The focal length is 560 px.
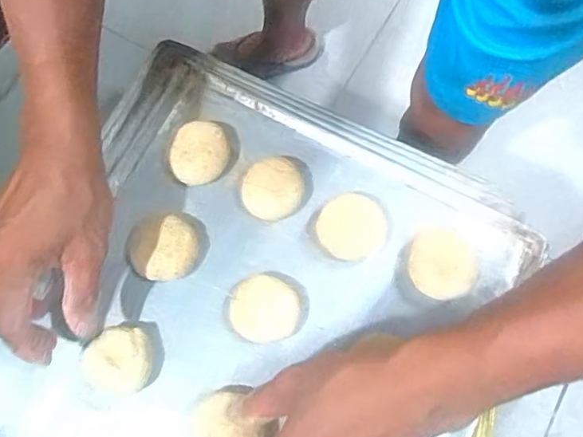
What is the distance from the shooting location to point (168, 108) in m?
0.469

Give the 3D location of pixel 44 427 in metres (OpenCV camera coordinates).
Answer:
(-0.175, 0.148, 0.392)

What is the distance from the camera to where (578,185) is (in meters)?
1.103

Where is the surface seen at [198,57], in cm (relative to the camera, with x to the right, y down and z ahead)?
(-8.2, -14.2, 49.0)

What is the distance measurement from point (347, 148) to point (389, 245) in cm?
8.7

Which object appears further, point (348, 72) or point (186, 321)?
point (348, 72)

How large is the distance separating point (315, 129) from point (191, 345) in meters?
0.200

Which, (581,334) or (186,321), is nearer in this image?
(581,334)

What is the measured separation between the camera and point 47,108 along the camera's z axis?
0.329m

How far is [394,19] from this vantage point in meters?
1.178

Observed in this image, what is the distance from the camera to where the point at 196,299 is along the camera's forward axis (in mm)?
426

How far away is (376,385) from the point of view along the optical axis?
29.7 centimetres

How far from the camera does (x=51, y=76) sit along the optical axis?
32.1 centimetres

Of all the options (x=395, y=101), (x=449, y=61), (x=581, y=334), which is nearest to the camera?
(x=581, y=334)

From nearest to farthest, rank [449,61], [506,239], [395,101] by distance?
1. [506,239]
2. [449,61]
3. [395,101]

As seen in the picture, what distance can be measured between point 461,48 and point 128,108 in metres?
0.311

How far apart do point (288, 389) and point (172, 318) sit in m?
0.130

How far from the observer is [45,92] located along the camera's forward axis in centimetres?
32.6

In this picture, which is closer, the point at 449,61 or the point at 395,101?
the point at 449,61

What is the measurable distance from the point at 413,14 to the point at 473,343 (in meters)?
1.037

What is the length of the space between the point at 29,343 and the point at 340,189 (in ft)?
0.811

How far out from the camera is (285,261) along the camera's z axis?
43.7cm

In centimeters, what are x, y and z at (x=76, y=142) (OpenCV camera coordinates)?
(-13.1, -4.6, 33.7)
